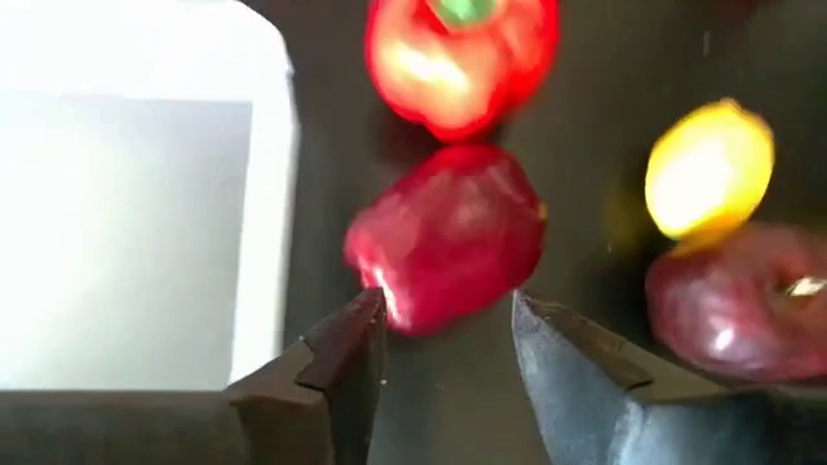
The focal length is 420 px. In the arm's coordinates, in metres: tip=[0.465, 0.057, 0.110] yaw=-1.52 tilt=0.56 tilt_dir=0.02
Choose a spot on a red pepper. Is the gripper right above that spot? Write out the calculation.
Red pepper: at (443, 244)
Spot straight below the gripper: (440, 315)
Offset right in the image ~ 0.001 m
Offset up in the image ~ 0.027 m
Image right, in the arm's axes = (cos(yaw), sin(yaw)) = (cos(-1.52), sin(-1.52)) = (0.051, -0.999)
Image up, in the arm's axes = (-sin(yaw), cos(yaw)) = (0.999, 0.051)
Move = offset right * image right + offset up * image up = 0.001 * (0.051, -0.999) + 0.027 * (0.999, 0.051) = (0.027, 0.000) m
Target = tip + move = (0.465, 0.057) + (0.027, 0.000) = (0.492, 0.057) m
Length of the move = sqrt(0.027**2 + 0.000**2) = 0.027 m
Lined up (within 0.02 m)? 0.027 >= 0.02, so no
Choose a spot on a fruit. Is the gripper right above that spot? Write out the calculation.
Fruit: at (737, 292)
Spot straight below the gripper: (440, 315)
Offset right in the image ~ 0.114 m
Offset up in the image ~ 0.007 m
Image right, in the arm's axes = (cos(yaw), sin(yaw)) = (cos(-1.52), sin(-1.52)) = (0.051, -0.999)
Image up, in the arm's axes = (-sin(yaw), cos(yaw)) = (0.999, 0.051)
Move = offset right * image right + offset up * image up = 0.114 * (0.051, -0.999) + 0.007 * (0.999, 0.051) = (0.013, -0.114) m
Target = tip + move = (0.465, 0.057) + (0.013, -0.114) = (0.478, -0.057) m
Length of the move = sqrt(0.013**2 + (-0.114)**2) = 0.115 m
Lined up (within 0.02 m)? 0.115 >= 0.02, so no
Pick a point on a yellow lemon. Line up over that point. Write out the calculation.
Yellow lemon: at (713, 156)
Spot straight below the gripper: (440, 315)
Offset right in the image ~ 0.129 m
Offset up in the image ~ 0.071 m
Image right, in the arm's axes = (cos(yaw), sin(yaw)) = (cos(-1.52), sin(-1.52)) = (0.051, -0.999)
Image up, in the arm's axes = (-sin(yaw), cos(yaw)) = (0.999, 0.051)
Move = offset right * image right + offset up * image up = 0.129 * (0.051, -0.999) + 0.071 * (0.999, 0.051) = (0.078, -0.125) m
Target = tip + move = (0.465, 0.057) + (0.078, -0.125) = (0.543, -0.068) m
Length of the move = sqrt(0.078**2 + (-0.125)**2) = 0.147 m
Already lined up (within 0.02 m)? 0.147 >= 0.02, so no
